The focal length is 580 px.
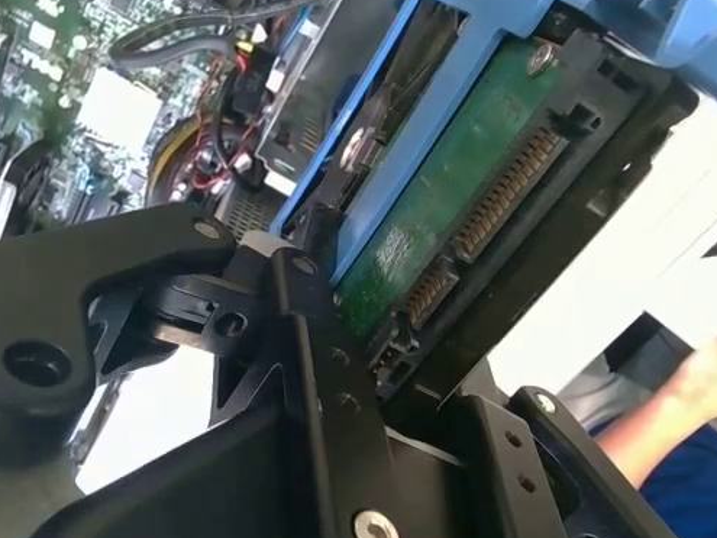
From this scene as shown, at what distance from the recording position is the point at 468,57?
0.12 metres

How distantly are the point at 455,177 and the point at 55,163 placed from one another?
0.38 meters

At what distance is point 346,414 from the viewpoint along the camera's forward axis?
8.0 cm

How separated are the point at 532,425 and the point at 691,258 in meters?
0.43

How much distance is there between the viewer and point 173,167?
13.39 inches

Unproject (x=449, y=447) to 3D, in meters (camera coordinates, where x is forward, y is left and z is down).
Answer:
(0.105, -0.017, 0.032)

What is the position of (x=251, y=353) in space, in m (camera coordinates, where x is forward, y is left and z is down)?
(0.111, 0.021, 0.016)

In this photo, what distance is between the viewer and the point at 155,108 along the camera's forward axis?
0.38m

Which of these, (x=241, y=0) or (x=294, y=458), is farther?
(x=241, y=0)

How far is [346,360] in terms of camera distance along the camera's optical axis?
0.09 m

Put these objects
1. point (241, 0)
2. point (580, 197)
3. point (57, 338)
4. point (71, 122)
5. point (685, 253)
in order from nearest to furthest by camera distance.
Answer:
point (57, 338), point (580, 197), point (241, 0), point (71, 122), point (685, 253)

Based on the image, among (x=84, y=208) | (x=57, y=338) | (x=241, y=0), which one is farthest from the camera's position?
(x=84, y=208)

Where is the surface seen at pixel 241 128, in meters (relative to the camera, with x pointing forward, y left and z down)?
(0.341, 0.070, -0.084)

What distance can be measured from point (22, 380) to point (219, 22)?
0.21m

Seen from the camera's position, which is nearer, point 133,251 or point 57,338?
point 57,338

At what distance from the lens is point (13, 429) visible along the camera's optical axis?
6.2 centimetres

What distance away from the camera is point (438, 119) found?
118mm

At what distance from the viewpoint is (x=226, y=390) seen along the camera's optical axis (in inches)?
4.26

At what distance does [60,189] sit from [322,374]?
1.298 ft

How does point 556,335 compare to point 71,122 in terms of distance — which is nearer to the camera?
point 71,122

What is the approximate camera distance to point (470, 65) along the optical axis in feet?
0.38

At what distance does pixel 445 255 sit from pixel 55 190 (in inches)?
15.47
